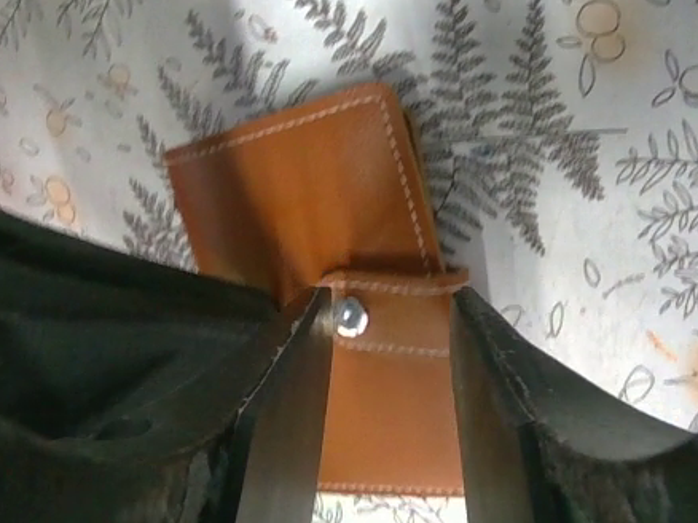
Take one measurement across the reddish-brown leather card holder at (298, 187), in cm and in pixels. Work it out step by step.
Physical size ≈ 10.5 cm
Edges: (272, 115), (416, 494)
Apparent size = sqrt((416 - 272)^2 + (494 - 115)^2) = 405 px
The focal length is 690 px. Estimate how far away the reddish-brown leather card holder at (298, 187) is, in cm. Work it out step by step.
Distance = focal length * physical size / apparent size = 690 * 10.5 / 405 = 17.9 cm
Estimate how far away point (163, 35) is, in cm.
19.6
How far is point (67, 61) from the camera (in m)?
0.214
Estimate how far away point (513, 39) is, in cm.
15.5
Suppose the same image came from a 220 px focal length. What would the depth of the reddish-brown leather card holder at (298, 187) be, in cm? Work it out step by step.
Distance = focal length * physical size / apparent size = 220 * 10.5 / 405 = 5.7 cm
